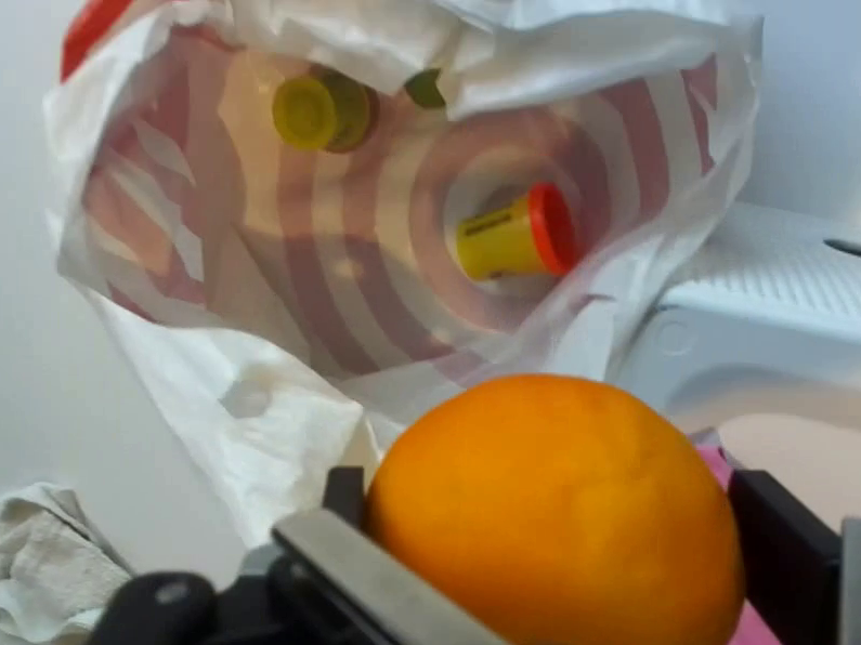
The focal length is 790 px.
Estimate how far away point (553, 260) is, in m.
0.44
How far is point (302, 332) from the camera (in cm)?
55.4
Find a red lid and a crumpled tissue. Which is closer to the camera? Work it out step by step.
Red lid: at (553, 229), depth ~ 44.2 cm
Crumpled tissue: at (29, 586), depth ~ 68.6 cm
Comparison: 44.2 < 68.6
Answer: red lid
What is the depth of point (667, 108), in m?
0.40
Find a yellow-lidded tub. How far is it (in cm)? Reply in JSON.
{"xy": [323, 113], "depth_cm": 42.9}
